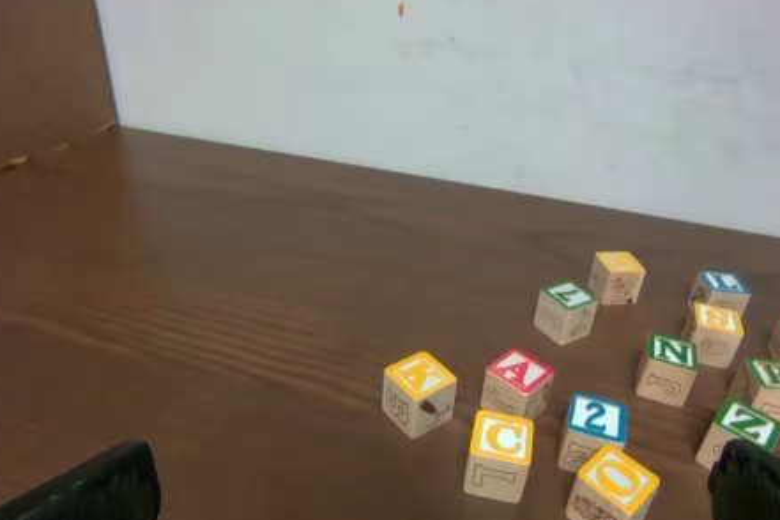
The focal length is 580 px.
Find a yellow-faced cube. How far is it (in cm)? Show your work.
Location: (616, 278)
Endpoints: (589, 278), (644, 278)
Apparent size = 644 - 589 = 55 px
Actual size: about 4.1 cm
Depth = focal length * actual size / apparent size = 580 * 4.1 / 55 = 43.2 cm
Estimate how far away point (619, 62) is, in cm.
53.7
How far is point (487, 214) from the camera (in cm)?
56.8
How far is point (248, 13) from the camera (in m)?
0.599
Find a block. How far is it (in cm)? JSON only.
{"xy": [616, 483], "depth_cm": 26.5}
